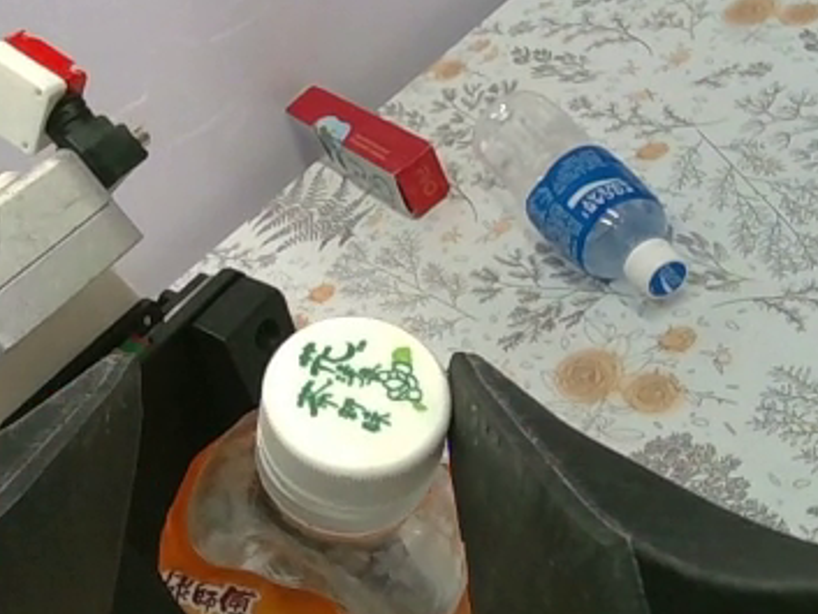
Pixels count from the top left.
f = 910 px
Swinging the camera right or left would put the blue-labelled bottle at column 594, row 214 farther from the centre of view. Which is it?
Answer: Left.
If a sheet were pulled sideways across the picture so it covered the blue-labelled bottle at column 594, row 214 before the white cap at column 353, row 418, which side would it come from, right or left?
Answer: Right.
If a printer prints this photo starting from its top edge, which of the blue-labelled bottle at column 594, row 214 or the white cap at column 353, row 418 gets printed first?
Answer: The blue-labelled bottle.
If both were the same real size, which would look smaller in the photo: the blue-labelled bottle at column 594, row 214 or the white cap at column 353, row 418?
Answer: The blue-labelled bottle.
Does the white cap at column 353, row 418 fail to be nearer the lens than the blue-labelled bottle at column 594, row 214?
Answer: No.
